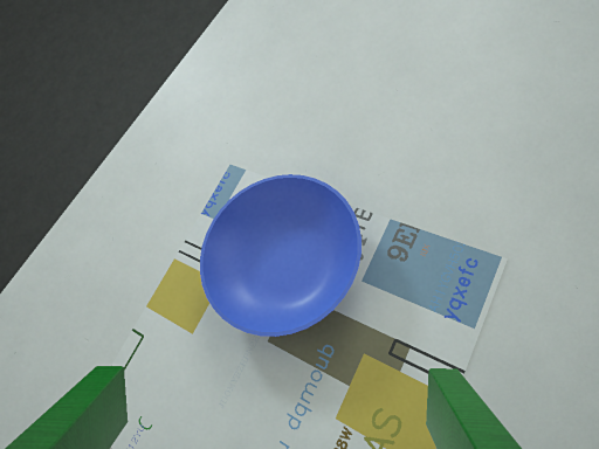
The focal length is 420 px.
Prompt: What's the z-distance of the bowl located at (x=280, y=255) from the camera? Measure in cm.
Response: 35.7 centimetres

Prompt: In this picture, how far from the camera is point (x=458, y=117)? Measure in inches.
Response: 14.4 inches

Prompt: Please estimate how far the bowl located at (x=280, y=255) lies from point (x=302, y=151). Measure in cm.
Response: 10.7 centimetres

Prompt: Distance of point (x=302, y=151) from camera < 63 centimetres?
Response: Yes

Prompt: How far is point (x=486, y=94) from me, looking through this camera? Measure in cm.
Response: 36.6 centimetres

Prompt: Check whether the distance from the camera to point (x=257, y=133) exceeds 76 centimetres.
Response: No

